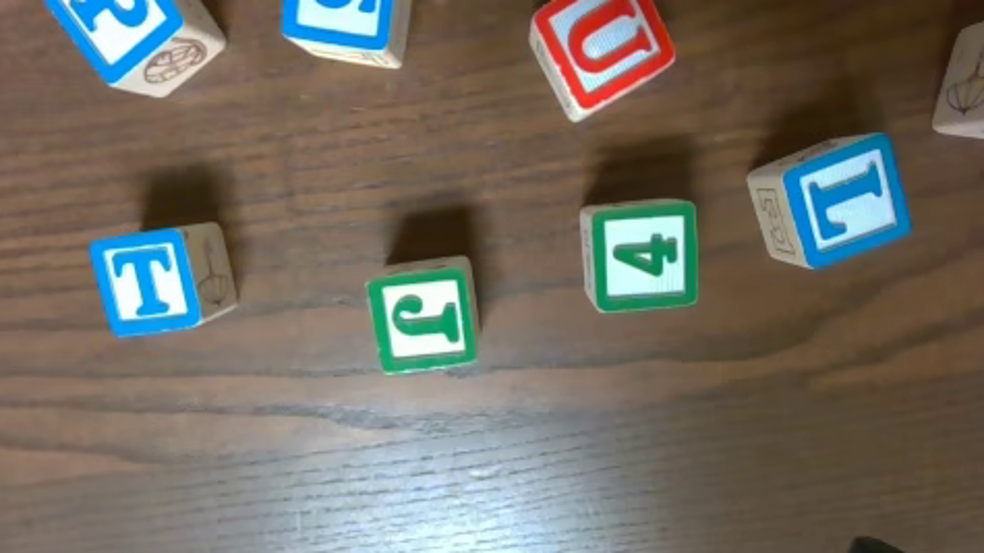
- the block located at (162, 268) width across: 0.040 m
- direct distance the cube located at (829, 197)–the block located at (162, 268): 0.197 m
